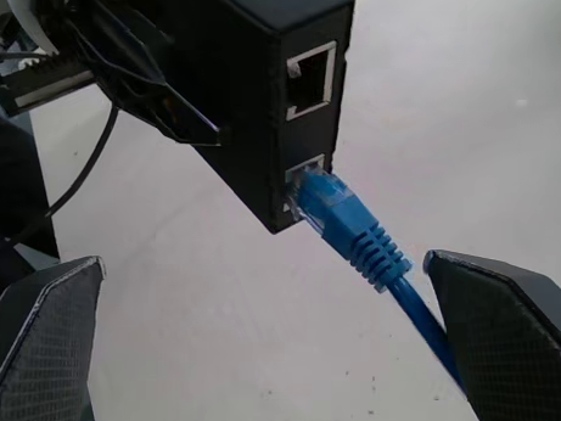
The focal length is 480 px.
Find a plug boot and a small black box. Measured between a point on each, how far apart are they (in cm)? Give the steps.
Plug boot: at (342, 214), depth ≈ 10.9 cm
Small black box: at (258, 62), depth ≈ 9.8 cm
Difference across the image ≈ 3.6 cm
Depth difference = 10.9 - 9.8 = 1.1 cm
Straight-line distance = √(difference across the image² + depth difference²) = √(3.6² + 1.1²) = 3.8 cm
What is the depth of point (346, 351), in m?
0.229
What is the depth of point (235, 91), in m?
0.110
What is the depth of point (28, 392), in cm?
6.6
